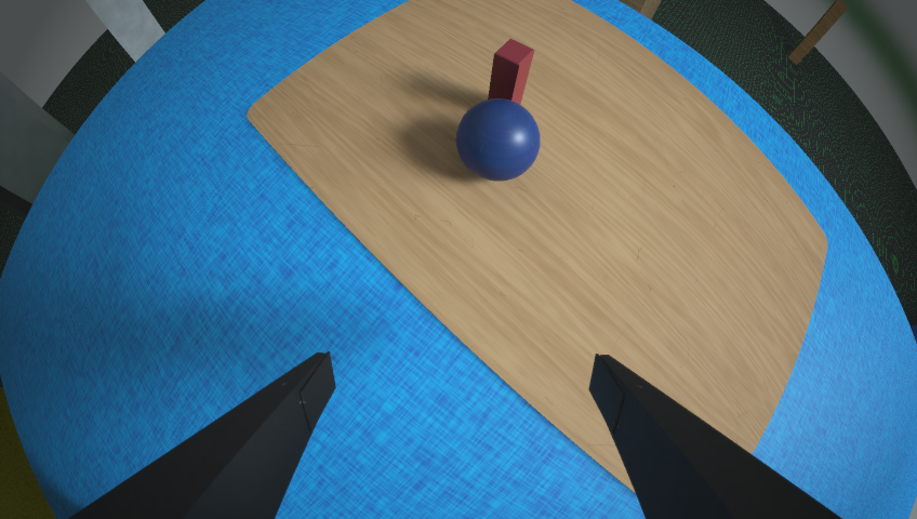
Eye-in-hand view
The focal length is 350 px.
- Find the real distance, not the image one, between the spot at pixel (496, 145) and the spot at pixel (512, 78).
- 5.7 centimetres
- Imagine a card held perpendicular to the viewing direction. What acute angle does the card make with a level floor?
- 16°
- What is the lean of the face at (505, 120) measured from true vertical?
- 80°
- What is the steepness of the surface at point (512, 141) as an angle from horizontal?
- 37°
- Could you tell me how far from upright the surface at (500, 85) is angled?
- 0°
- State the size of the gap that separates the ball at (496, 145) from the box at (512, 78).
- 0.8 centimetres
